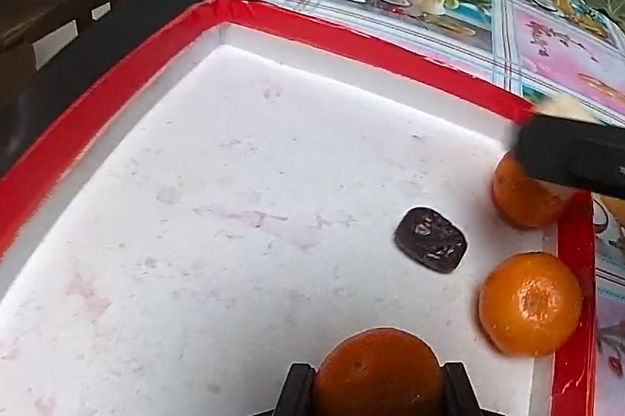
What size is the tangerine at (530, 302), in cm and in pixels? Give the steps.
Real size ~ 3.5 cm
Endpoints: (530, 252), (530, 355)
Size in the image = 355 - 252 = 103 px
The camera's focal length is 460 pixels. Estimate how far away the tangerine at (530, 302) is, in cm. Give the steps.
Distance = focal length * real size / size in the image = 460 * 3.5 / 103 = 15.6 cm
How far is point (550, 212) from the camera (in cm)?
18.3
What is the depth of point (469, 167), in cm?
21.1
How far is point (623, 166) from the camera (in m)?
0.10
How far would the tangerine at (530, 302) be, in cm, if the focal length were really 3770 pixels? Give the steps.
Distance = focal length * real size / size in the image = 3770 * 3.5 / 103 = 128.1 cm
